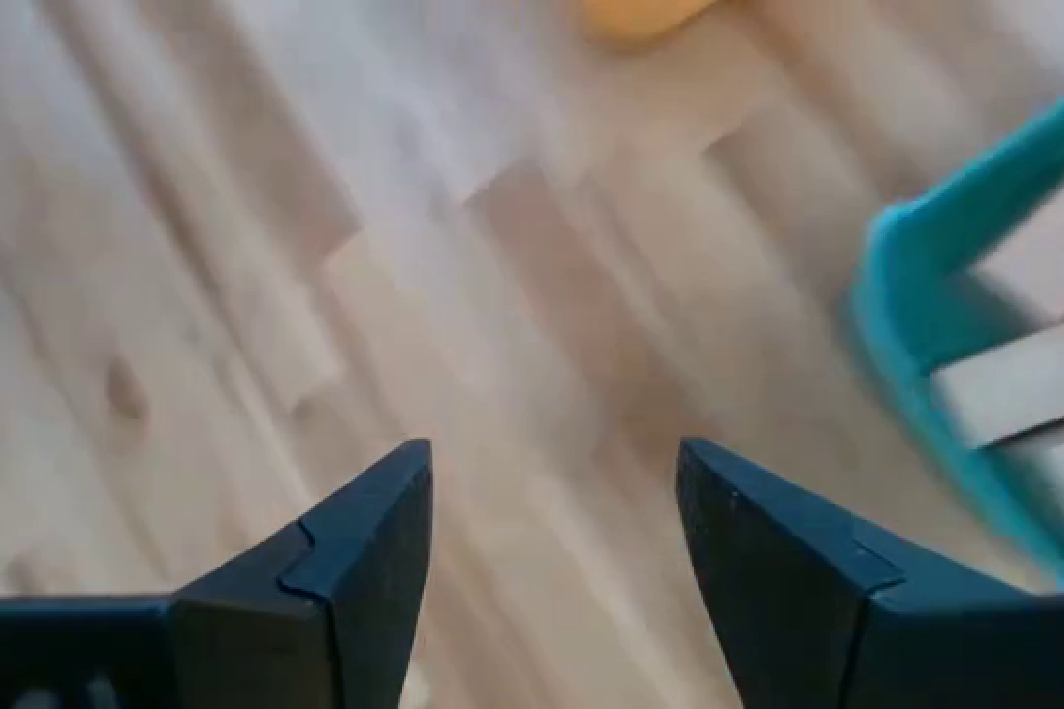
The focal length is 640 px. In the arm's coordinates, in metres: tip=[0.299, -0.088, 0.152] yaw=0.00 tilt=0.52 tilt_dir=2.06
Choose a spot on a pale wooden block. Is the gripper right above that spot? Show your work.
Pale wooden block: pixel (1043, 377)
Where the gripper would land: (626, 437)
Gap right in the image ≈ 0.139 m
Gap up in the image ≈ 0.021 m
Image right, in the arm's axes = (cos(yaw), sin(yaw)) = (cos(0.00), sin(0.00)) = (1.000, 0.000)
Image up, in the arm's axes = (-sin(yaw), cos(yaw)) = (0.000, 1.000)
Move = gap right · image right + gap up · image up = 0.139 · (1.000, 0.000) + 0.021 · (0.000, 1.000) = (0.139, 0.021) m
Goal = tip + move = (0.299, -0.088) + (0.139, 0.021) = (0.438, -0.067) m
Length of the move = √(0.139² + 0.021²) = 0.141 m
Lined up (within 0.02 m)? 0.141 ≥ 0.02, so no
